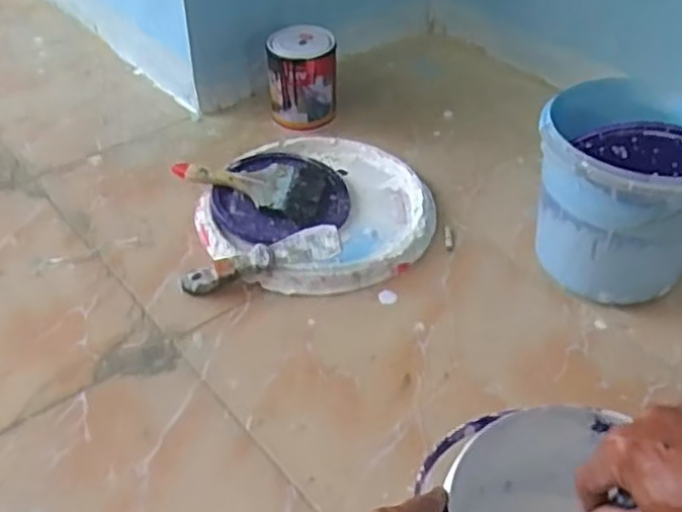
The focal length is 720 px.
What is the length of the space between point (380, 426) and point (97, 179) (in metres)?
0.560

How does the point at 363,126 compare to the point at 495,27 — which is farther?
the point at 495,27

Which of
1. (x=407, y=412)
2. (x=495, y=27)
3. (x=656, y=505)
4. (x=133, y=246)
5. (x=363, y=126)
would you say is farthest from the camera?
(x=495, y=27)

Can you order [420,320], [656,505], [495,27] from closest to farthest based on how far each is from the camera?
[656,505] → [420,320] → [495,27]

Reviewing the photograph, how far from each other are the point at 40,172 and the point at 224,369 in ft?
1.547

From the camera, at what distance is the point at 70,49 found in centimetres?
129.8

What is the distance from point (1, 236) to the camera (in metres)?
0.931

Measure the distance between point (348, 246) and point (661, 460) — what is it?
581mm

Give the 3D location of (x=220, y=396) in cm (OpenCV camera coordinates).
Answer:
(-12.5, 14.5, 75.0)

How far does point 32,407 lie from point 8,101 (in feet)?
2.089

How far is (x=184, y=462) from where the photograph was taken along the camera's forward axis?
27.19 inches

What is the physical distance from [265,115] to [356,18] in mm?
302

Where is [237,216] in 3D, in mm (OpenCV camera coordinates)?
(-134, -52, 932)

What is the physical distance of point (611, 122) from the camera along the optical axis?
0.763 metres

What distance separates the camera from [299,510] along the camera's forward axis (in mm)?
657

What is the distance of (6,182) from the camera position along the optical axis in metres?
1.026

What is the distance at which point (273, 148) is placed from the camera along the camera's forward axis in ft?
3.463

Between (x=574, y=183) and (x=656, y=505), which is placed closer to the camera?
(x=656, y=505)

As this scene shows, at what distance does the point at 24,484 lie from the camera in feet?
2.219

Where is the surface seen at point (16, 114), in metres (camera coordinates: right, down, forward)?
(-0.512, -0.223, 1.142)

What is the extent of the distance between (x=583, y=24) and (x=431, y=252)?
1.733ft

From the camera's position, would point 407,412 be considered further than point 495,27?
No

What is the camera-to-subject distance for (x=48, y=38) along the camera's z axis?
4.355ft
